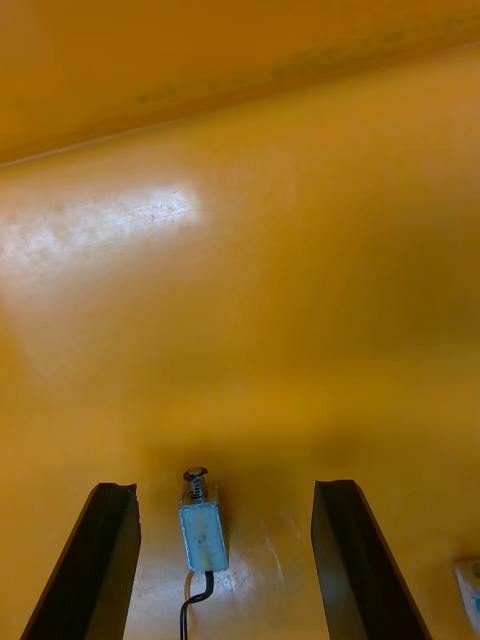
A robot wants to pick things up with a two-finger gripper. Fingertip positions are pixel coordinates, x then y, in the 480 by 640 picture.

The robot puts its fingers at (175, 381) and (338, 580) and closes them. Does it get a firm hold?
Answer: No

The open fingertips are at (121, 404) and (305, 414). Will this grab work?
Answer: No

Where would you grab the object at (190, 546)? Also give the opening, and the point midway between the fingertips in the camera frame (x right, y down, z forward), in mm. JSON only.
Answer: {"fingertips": [[149, 537], [265, 547]], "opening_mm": 35, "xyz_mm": [-7, 70, 118]}

